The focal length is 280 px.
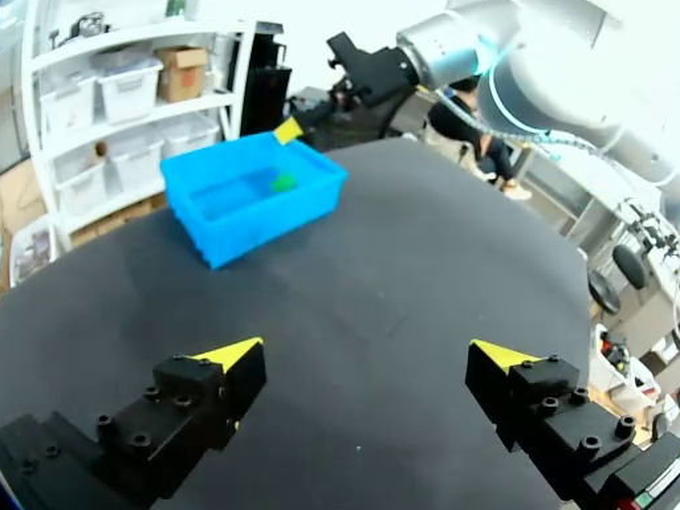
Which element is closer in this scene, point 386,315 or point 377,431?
point 377,431

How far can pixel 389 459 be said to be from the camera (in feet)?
0.667

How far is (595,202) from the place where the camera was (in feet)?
5.656

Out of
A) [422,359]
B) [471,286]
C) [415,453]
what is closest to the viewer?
[415,453]

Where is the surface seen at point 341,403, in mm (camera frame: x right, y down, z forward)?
(-1, 140, 237)

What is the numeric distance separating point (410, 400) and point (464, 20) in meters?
0.441

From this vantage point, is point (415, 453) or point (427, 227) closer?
point (415, 453)

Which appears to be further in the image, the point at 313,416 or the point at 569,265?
the point at 569,265

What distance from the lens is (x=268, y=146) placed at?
0.447 metres

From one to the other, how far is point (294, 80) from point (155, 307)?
7.586 ft

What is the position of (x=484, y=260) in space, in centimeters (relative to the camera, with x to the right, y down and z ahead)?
(25.7, 1.2, 45.3)

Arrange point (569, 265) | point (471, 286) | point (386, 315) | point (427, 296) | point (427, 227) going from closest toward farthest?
point (386, 315), point (427, 296), point (471, 286), point (427, 227), point (569, 265)

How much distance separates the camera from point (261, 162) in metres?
0.460

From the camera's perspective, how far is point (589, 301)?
0.448 m

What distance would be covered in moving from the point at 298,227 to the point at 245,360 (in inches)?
12.14

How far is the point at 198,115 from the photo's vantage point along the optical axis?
139.3 cm

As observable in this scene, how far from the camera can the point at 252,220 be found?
31.1cm

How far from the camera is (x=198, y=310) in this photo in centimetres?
26.6

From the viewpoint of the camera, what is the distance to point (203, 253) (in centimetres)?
30.5

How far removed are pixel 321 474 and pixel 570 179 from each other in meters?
3.022

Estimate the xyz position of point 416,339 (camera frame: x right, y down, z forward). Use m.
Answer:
(0.088, 0.100, 0.308)

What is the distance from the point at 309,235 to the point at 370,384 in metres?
0.219

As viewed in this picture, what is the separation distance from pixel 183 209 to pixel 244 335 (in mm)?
163
